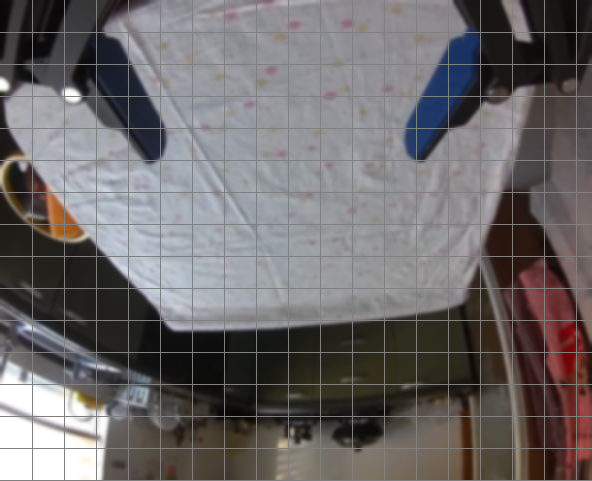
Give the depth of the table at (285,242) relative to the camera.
389 mm
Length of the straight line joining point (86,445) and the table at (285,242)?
1673 mm
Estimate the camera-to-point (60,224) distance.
409 mm
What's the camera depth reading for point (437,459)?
1350 mm
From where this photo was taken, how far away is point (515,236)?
993 mm
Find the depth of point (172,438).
1475 mm
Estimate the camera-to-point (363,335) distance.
1573 mm
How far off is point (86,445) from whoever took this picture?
992 mm
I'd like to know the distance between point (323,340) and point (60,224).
1489 mm
